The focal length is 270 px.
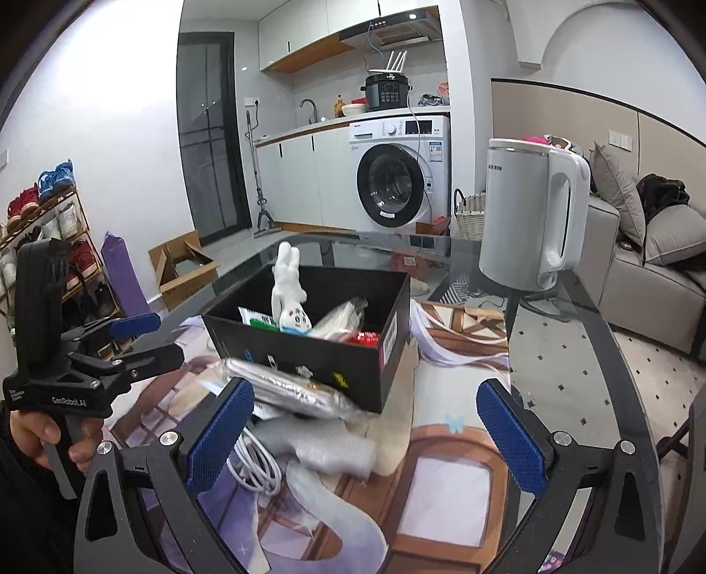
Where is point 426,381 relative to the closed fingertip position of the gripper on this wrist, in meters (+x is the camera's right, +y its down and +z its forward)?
(0.055, 0.034, 0.112)

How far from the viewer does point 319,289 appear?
1.019 ft

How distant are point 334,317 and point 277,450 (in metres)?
0.14

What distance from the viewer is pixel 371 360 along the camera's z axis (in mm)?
184

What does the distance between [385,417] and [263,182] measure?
8.360 ft

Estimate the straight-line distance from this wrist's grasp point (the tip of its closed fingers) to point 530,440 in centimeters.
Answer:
8.2

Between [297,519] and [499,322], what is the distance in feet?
0.97

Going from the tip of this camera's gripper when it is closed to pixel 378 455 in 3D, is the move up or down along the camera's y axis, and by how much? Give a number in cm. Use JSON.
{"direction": "down", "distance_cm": 7.5}

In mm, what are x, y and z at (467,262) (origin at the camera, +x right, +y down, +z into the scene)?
(189, -81, 476)

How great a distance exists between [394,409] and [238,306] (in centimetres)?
19.2

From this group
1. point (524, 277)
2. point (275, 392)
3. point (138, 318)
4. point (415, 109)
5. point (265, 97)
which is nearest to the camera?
point (275, 392)

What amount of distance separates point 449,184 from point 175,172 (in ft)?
5.10

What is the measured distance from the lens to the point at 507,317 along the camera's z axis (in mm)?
319

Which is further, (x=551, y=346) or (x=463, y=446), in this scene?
(x=551, y=346)

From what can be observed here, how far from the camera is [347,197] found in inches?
69.58

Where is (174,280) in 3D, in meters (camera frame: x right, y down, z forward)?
(-0.917, -0.121, 1.057)

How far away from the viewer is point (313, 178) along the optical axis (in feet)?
6.12

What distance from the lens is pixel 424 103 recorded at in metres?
1.20

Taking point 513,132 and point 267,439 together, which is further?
point 513,132

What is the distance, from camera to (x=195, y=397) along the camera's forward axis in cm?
23.2

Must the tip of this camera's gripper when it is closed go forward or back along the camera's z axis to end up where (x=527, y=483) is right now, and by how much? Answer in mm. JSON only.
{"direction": "back", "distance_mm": 71}

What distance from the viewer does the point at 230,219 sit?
217.5 cm

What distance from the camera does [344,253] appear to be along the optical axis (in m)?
0.56

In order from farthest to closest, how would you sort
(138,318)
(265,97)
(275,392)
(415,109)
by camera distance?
(265,97)
(415,109)
(138,318)
(275,392)

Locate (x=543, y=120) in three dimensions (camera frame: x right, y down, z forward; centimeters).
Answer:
(111.4, -116.1, 112.1)

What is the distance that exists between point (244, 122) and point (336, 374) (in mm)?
2634
